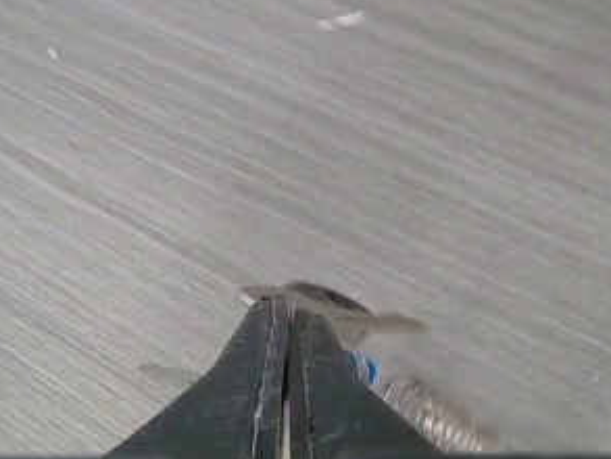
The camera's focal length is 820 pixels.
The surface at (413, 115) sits 39 centimeters from the camera.
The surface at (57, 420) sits 37 centimeters from the camera.
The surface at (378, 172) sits 38 centimeters from the camera.
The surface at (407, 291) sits 36 centimeters from the camera.
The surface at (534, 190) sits 37 centimeters from the camera.
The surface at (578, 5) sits 40 centimeters from the camera.
